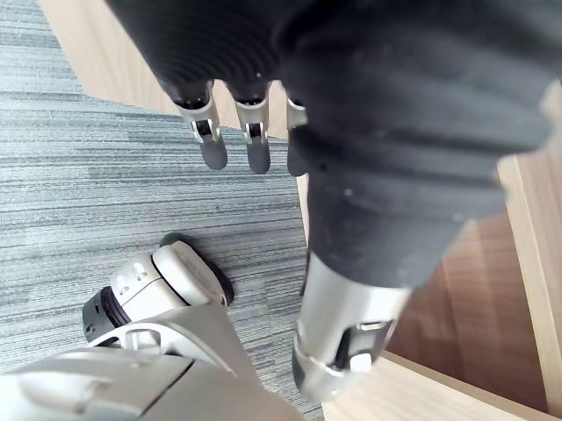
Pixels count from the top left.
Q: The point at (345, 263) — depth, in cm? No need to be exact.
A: ~5 centimeters
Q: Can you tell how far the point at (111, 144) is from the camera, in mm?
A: ~539 millimeters
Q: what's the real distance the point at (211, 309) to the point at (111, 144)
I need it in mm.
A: ~498 millimeters
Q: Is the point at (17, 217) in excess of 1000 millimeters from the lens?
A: No
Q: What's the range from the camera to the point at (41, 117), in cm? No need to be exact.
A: ~50 centimeters
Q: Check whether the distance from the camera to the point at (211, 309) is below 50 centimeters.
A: Yes
